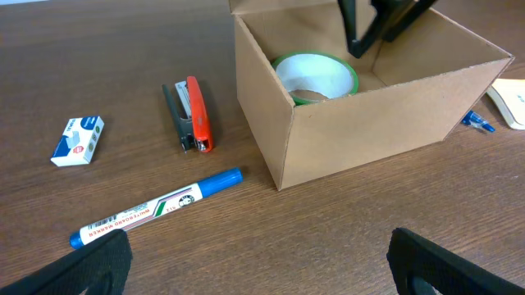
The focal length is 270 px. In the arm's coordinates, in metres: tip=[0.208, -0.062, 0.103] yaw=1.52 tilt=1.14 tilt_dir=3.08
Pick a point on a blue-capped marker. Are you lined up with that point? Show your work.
Blue-capped marker: at (143, 213)
Where the gripper would land if lowered vertically: below the picture
Error right in the picture ≈ -0.091 m
Error up in the picture ≈ 0.057 m
Picture right, in the arm's axes = (cos(yaw), sin(yaw)) = (cos(1.52), sin(1.52)) = (0.051, 0.999)
Picture up, in the arm's axes = (-sin(yaw), cos(yaw)) = (-0.999, 0.051)
Move = error right × picture right + error up × picture up = -0.091 × (0.051, 0.999) + 0.057 × (-0.999, 0.051) = (-0.062, -0.088) m
Goal = tip + move = (0.208, -0.062) + (-0.062, -0.088) = (0.146, -0.150) m
Distance to move = √((-0.062)² + (-0.088)²) = 0.108 m
Lined up (within 0.02 m)? 0.108 ≥ 0.02, so no
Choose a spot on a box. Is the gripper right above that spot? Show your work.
Box: at (80, 135)
Where the gripper would land if lowered vertically: below the picture
Error right in the picture ≈ -0.173 m
Error up in the picture ≈ 0.135 m
Picture right, in the arm's axes = (cos(yaw), sin(yaw)) = (cos(1.52), sin(1.52)) = (0.051, 0.999)
Picture up, in the arm's axes = (-sin(yaw), cos(yaw)) = (-0.999, 0.051)
Move = error right × picture right + error up × picture up = -0.173 × (0.051, 0.999) + 0.135 × (-0.999, 0.051) = (-0.144, -0.166) m
Goal = tip + move = (0.208, -0.062) + (-0.144, -0.166) = (0.064, -0.228) m
Distance to move = √((-0.144)² + (-0.166)²) = 0.220 m
Lined up (within 0.02 m)? 0.220 ≥ 0.02, so no
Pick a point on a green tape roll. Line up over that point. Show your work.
Green tape roll: at (310, 70)
Where the gripper would land if lowered vertically: below the picture
Error right in the picture ≈ 0.052 m
Error up in the picture ≈ 0.207 m
Picture right, in the arm's axes = (cos(yaw), sin(yaw)) = (cos(1.52), sin(1.52)) = (0.051, 0.999)
Picture up, in the arm's axes = (-sin(yaw), cos(yaw)) = (-0.999, 0.051)
Move = error right × picture right + error up × picture up = 0.052 × (0.051, 0.999) + 0.207 × (-0.999, 0.051) = (-0.204, 0.063) m
Goal = tip + move = (0.208, -0.062) + (-0.204, 0.063) = (0.004, 0.001) m
Distance to move = √((-0.204)² + 0.063²) = 0.214 m
Lined up to begin with (within 0.02 m)? 0.214 ≥ 0.02, so no
